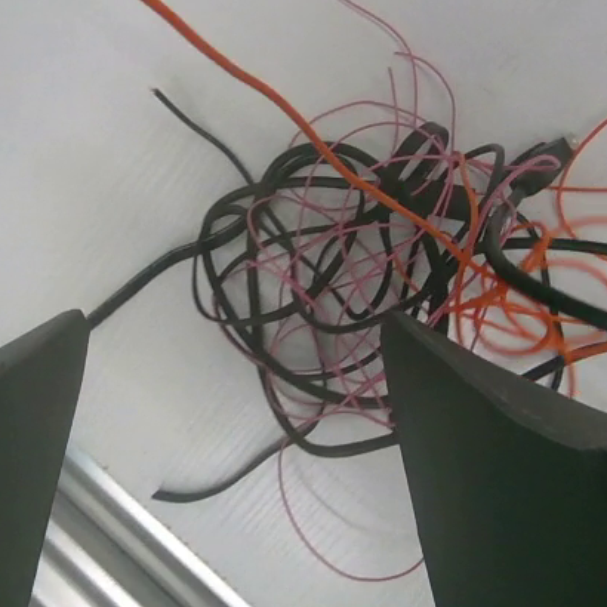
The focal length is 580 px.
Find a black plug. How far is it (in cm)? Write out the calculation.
Position in the image: (533, 179)
Edge pixels: (511, 185), (572, 145)
Size in the image = √((572 - 511)² + (185 - 145)²) = 73 px
Physical size ≈ 3.4 cm
Depth = focal length × physical size / size in the image = 580 × 3.4 / 73 = 27.0 cm
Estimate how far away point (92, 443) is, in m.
0.303
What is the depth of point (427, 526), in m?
0.117
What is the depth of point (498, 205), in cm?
26.2
